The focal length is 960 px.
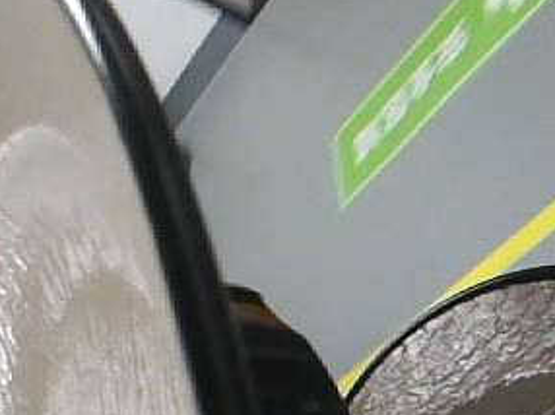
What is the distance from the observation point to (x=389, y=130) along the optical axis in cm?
233.5

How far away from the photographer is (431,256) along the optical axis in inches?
78.42

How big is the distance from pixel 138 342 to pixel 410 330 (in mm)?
189

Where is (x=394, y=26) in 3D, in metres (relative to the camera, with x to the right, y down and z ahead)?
(0.297, -0.457, 2.475)

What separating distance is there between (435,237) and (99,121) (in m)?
1.89

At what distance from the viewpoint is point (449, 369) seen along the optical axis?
31.8 cm

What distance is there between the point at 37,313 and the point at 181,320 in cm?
11.4

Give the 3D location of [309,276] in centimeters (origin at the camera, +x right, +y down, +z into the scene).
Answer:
(8.1, 17.5, 239.9)

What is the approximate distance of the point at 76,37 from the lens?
137 millimetres

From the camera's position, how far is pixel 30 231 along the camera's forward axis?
209 mm

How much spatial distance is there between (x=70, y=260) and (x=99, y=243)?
1.5 centimetres

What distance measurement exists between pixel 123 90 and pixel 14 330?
11.6cm

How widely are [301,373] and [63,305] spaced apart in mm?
78

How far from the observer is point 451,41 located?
224.3cm

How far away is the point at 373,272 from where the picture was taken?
2.16 m

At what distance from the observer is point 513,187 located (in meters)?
1.85

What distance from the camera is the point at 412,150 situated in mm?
2204

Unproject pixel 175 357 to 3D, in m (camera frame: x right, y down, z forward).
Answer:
(-0.018, 0.026, 0.164)
